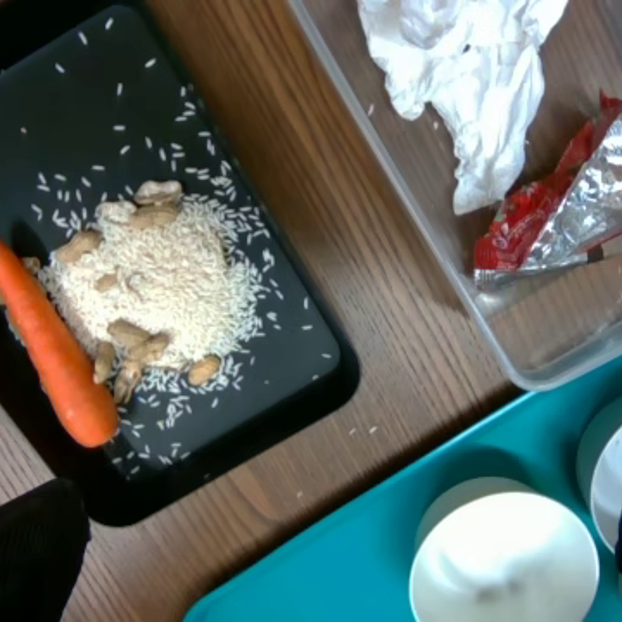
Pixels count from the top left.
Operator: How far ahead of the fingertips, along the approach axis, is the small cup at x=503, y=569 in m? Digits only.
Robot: 0.199
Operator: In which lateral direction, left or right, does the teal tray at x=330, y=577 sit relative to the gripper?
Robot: left
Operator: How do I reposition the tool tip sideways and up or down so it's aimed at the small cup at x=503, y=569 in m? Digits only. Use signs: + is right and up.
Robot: 0.104, -0.258
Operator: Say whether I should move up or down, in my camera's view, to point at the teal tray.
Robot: down
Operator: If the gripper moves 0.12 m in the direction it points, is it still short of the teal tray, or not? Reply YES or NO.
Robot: YES
